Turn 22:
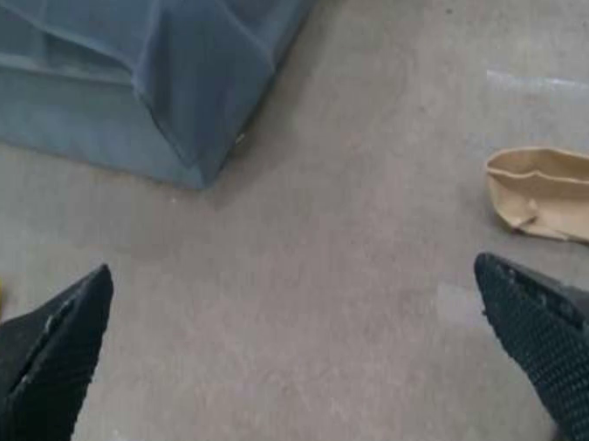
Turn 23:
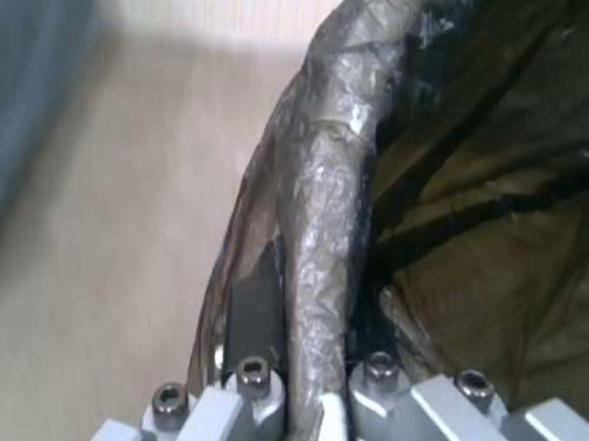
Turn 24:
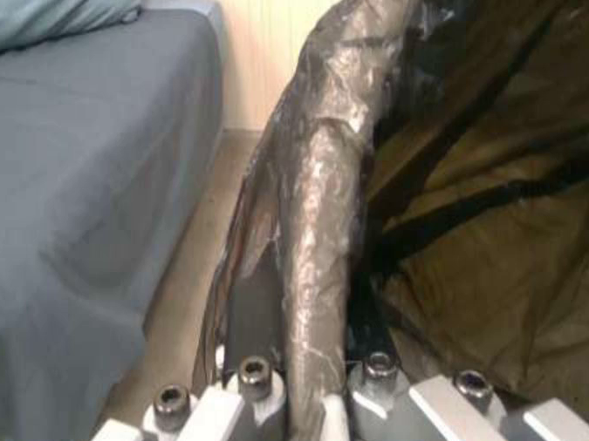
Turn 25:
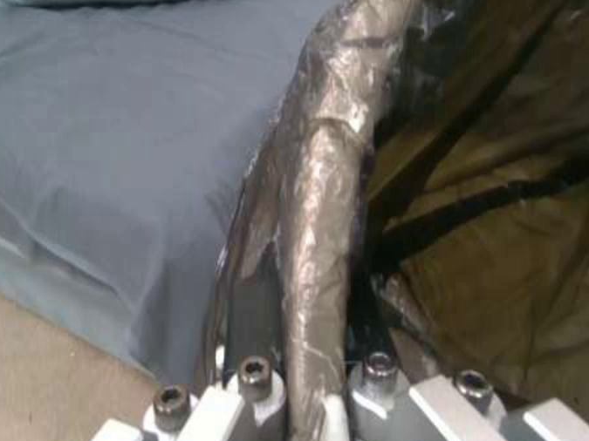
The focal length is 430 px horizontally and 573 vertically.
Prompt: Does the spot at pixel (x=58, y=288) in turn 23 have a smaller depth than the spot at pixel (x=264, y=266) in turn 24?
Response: No.

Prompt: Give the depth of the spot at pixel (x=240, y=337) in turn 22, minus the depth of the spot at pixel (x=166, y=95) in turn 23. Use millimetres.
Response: -422

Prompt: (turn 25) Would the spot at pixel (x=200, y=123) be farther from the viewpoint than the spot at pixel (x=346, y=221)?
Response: Yes.

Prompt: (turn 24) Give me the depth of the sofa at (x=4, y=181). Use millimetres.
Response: 509

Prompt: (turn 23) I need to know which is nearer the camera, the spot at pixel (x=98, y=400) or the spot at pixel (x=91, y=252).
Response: spot at pixel (x=98, y=400)

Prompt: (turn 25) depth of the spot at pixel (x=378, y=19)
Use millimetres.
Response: 122

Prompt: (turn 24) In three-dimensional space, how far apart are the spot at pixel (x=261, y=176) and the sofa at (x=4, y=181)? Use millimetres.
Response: 495

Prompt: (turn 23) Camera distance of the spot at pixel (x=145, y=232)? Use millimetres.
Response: 727

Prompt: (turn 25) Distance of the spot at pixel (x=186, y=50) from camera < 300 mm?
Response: No.

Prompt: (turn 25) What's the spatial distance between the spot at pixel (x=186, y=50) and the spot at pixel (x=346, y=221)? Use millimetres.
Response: 693

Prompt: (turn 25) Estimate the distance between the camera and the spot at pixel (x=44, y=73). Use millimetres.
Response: 681

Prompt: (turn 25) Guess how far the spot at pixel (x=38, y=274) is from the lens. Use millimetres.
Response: 652

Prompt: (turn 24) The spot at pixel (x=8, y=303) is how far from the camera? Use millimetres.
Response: 400

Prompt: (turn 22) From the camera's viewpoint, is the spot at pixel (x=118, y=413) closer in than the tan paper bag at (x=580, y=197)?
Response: Yes.

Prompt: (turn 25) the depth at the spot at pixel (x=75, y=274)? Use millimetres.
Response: 515

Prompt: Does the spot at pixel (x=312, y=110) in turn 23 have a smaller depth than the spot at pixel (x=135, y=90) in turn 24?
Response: Yes.

